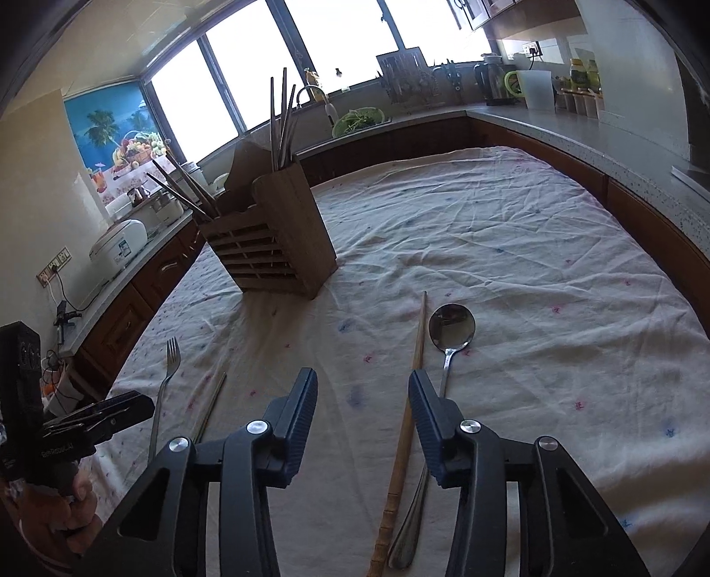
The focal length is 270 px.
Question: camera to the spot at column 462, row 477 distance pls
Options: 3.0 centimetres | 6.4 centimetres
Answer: 6.4 centimetres

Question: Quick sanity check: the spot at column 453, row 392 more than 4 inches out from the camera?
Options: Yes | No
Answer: Yes

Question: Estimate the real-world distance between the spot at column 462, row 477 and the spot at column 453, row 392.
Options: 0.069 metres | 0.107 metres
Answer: 0.107 metres

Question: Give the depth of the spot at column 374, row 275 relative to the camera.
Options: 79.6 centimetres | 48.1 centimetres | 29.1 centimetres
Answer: 29.1 centimetres

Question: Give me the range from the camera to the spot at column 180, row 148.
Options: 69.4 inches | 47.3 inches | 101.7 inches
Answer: 69.4 inches

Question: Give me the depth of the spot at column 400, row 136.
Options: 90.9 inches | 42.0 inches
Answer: 42.0 inches

